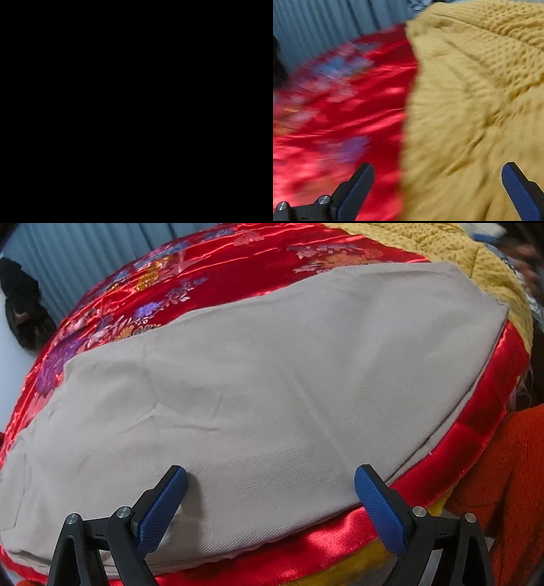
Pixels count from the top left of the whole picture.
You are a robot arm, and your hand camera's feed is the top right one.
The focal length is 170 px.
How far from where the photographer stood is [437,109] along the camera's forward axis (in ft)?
0.983

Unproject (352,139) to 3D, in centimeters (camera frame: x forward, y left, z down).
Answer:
(31.6, 11.2, 5.5)

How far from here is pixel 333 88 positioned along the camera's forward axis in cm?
58.8

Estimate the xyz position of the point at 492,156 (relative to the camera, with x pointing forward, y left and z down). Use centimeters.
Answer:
(18.0, -10.1, 5.6)

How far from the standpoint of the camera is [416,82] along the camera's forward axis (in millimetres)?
394

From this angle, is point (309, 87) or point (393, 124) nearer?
point (393, 124)

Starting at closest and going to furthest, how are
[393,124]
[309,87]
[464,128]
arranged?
[464,128] → [393,124] → [309,87]

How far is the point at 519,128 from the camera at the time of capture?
16.6cm

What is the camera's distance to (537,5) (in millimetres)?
230

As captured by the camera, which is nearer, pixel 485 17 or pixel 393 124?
pixel 393 124

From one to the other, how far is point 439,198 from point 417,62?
1.280ft

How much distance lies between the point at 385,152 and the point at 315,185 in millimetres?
158

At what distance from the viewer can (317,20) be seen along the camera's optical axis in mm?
1914

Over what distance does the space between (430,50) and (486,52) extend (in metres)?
0.220

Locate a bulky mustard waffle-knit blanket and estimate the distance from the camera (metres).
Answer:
[517, 107], 0.214 metres

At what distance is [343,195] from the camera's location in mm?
74

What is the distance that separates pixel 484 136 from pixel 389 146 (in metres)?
0.147

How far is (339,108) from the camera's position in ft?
1.451
